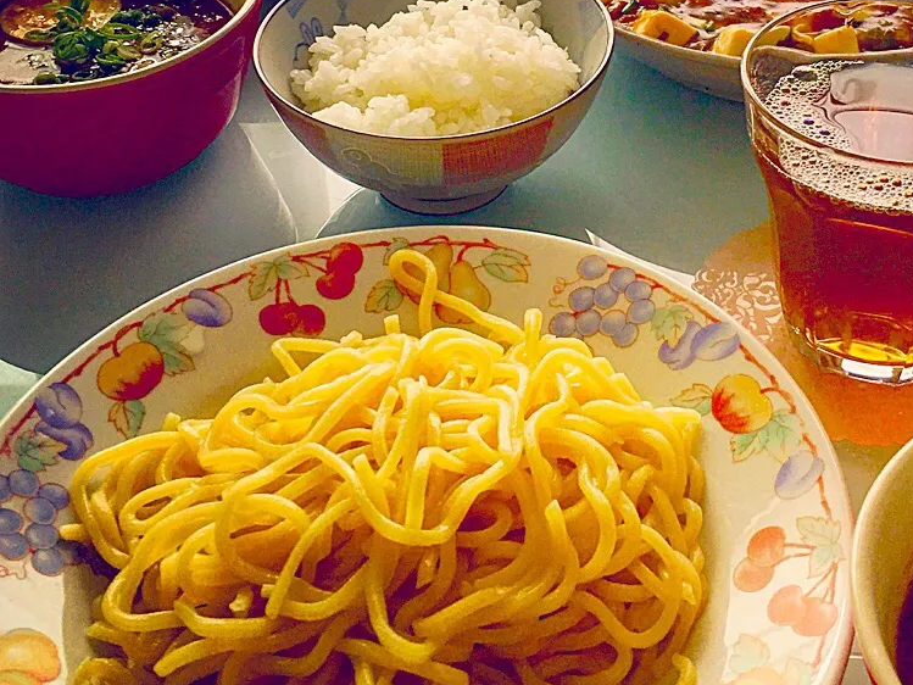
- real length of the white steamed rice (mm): 88
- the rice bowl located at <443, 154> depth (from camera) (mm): 537
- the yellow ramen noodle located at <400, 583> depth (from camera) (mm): 456
